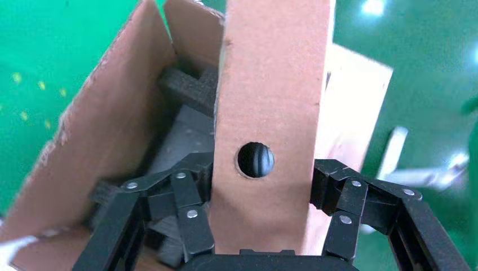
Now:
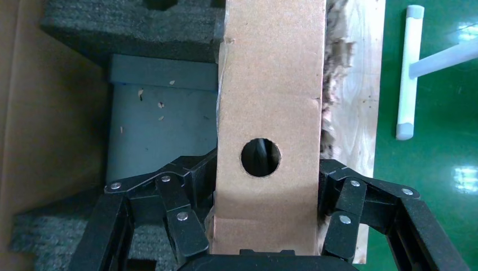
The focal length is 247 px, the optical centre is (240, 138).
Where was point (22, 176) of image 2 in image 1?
[110, 157]
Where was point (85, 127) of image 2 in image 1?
[145, 139]
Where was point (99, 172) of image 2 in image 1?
[139, 170]
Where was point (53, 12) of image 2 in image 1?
[168, 78]
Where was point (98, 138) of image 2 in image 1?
[148, 148]
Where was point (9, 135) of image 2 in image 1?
[118, 133]
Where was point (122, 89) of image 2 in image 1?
[178, 125]
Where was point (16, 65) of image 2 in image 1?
[138, 98]
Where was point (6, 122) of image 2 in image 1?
[121, 126]
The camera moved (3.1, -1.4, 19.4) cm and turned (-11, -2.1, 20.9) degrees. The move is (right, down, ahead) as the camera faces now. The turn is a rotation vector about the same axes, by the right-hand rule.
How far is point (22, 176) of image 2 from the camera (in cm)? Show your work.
Match in image 1: (110, 157)
Lens distortion: small
Without the rotation = (110, 157) rotated by (11, 2.1, -20.9) degrees = (129, 153)
Disparity in x = 129 − 22 = 107 px
Pixels from centre = 129 − 240 = -111 px
Depth = (focal length × move right − pixels from centre × move ahead) / disparity = (247 × 3.1 − (-111) × 19.4) / 107 = (765.7 − (-2153.4)) / 107 = 2919.1 / 107 = 27.3 cm
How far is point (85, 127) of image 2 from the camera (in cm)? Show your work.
Match in image 1: (145, 139)
Lens distortion: small
Without the rotation = (145, 139) rotated by (11, 2.1, -20.9) degrees = (153, 125)
Disparity in x = 153 − 85 = 68 px
Pixels from centre = 153 − 240 = -87 px
Depth = (focal length × move right − pixels from centre × move ahead) / disparity = (247 × 3.1 − (-87) × 19.4) / 68 = (765.7 − (-1687.8)) / 68 = 2453.5 / 68 = 36.1 cm
